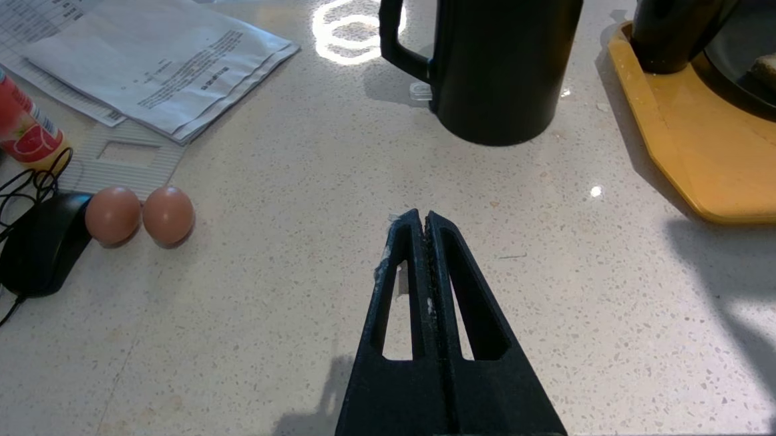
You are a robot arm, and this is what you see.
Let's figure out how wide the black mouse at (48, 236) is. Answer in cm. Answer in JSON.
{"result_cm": 6.8}
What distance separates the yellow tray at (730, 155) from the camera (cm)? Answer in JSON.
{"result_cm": 42.5}
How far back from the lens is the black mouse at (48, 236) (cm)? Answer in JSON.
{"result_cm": 40.1}
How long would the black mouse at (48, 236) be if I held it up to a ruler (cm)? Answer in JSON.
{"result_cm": 10.5}
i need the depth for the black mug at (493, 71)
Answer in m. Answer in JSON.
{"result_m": 0.386}
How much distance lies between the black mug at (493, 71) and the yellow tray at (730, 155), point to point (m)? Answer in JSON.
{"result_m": 0.258}
